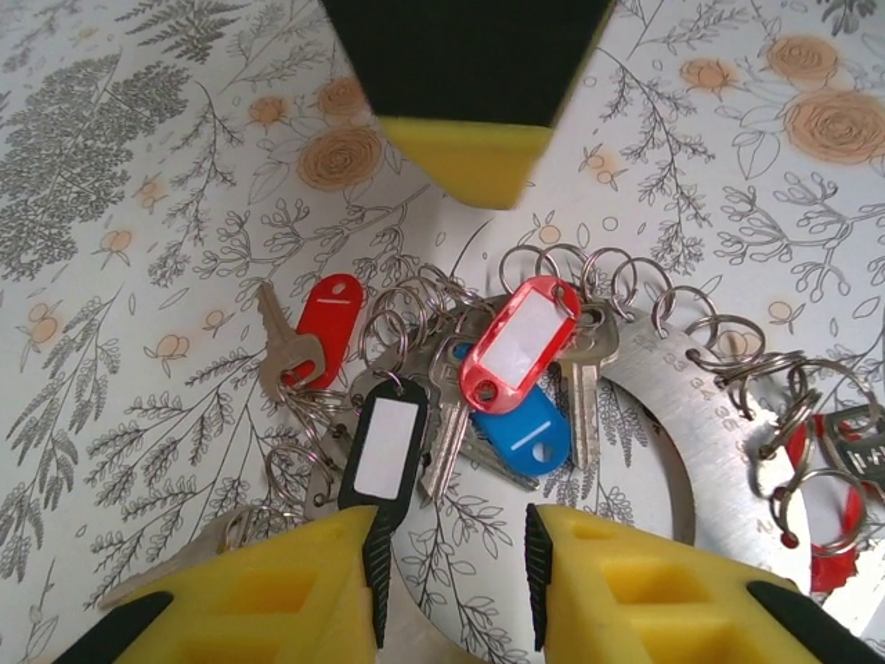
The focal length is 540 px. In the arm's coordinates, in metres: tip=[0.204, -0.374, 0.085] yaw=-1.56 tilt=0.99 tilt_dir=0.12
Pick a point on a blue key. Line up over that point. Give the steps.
Blue key: at (530, 436)
Going straight down, the gripper lands at: (498, 573)
Gap right in the image: about 0.012 m
Gap up in the image: about 0.037 m
Image right, in the arm's axes = (cos(yaw), sin(yaw)) = (cos(-1.56), sin(-1.56)) = (0.011, -1.000)
Image up, in the arm's axes = (-sin(yaw), cos(yaw)) = (1.000, 0.011)
Move = gap right * image right + gap up * image up = 0.012 * (0.011, -1.000) + 0.037 * (1.000, 0.011) = (0.037, -0.012) m
Goal = tip + move = (0.204, -0.374) + (0.037, -0.012) = (0.241, -0.386) m
Length of the move = sqrt(0.037^2 + (-0.012)^2) = 0.039 m
Lined up before the move (within 0.02 m)? 0.039 >= 0.02, so no
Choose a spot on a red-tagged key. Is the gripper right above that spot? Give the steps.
Red-tagged key: at (533, 328)
Going straight down, the gripper lands at: (498, 573)
Gap right in the image: about 0.016 m
Gap up in the image: about 0.069 m
Image right, in the arm's axes = (cos(yaw), sin(yaw)) = (cos(-1.56), sin(-1.56)) = (0.011, -1.000)
Image up, in the arm's axes = (-sin(yaw), cos(yaw)) = (1.000, 0.011)
Move = gap right * image right + gap up * image up = 0.016 * (0.011, -1.000) + 0.069 * (1.000, 0.011) = (0.069, -0.015) m
Goal = tip + move = (0.204, -0.374) + (0.069, -0.015) = (0.273, -0.389) m
Length of the move = sqrt(0.069^2 + (-0.015)^2) = 0.071 m
Lined up (within 0.02 m)? 0.071 >= 0.02, so no
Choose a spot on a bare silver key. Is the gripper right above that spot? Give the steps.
Bare silver key: at (591, 352)
Going straight down, the gripper lands at: (498, 573)
Gap right in the image: about 0.034 m
Gap up in the image: about 0.064 m
Image right, in the arm's axes = (cos(yaw), sin(yaw)) = (cos(-1.56), sin(-1.56)) = (0.011, -1.000)
Image up, in the arm's axes = (-sin(yaw), cos(yaw)) = (1.000, 0.011)
Move = gap right * image right + gap up * image up = 0.034 * (0.011, -1.000) + 0.064 * (1.000, 0.011) = (0.064, -0.033) m
Goal = tip + move = (0.204, -0.374) + (0.064, -0.033) = (0.268, -0.407) m
Length of the move = sqrt(0.064^2 + (-0.033)^2) = 0.072 m
Lined up (within 0.02 m)? 0.072 >= 0.02, so no
